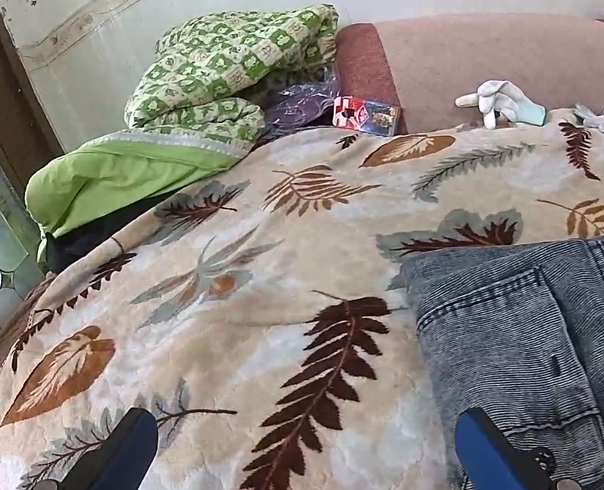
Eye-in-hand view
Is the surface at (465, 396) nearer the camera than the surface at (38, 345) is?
Yes.
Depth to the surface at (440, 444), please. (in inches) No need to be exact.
7 inches.
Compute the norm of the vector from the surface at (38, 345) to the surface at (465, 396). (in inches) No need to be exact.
18 inches.
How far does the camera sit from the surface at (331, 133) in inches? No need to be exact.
24 inches.
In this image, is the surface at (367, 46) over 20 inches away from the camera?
Yes.
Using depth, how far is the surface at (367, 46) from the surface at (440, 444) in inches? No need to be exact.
27 inches.
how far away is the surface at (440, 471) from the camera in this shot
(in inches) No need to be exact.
6 inches.
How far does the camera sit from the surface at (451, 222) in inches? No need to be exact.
13 inches.
